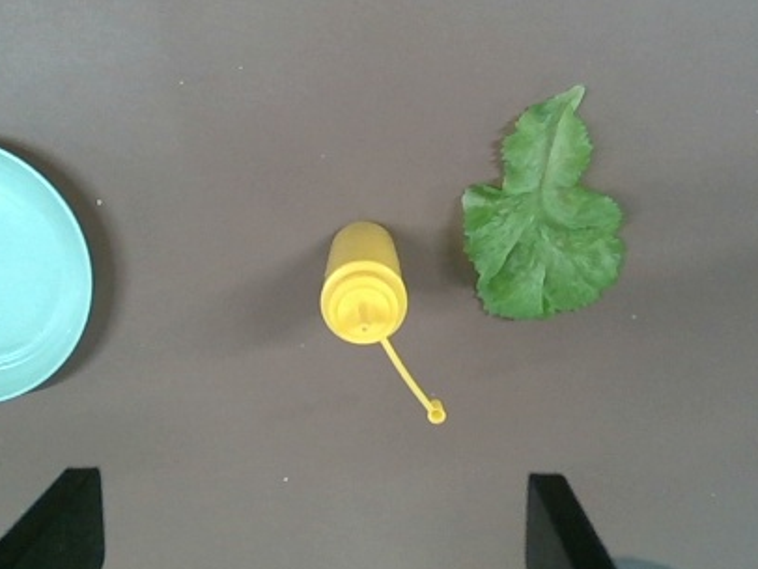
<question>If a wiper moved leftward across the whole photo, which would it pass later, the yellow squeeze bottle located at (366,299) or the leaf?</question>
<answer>The yellow squeeze bottle.</answer>
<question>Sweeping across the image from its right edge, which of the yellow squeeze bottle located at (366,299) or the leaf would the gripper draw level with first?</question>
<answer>The leaf.</answer>
